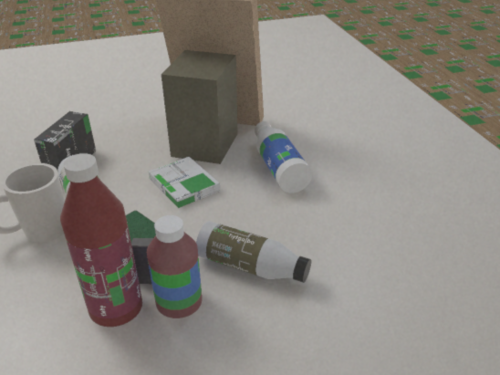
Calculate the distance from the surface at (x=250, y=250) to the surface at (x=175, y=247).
4 inches
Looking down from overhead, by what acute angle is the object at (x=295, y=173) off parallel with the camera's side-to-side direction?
73°
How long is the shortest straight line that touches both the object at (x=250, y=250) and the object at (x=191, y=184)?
4 inches
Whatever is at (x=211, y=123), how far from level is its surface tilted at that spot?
90°
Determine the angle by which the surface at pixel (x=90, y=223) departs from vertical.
25°
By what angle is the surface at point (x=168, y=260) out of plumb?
33°
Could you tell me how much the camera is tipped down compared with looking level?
36°
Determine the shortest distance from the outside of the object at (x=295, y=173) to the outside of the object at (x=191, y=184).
3 inches
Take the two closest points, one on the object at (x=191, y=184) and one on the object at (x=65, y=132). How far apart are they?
5 inches
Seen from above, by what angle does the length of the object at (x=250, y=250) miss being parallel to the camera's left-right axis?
25°
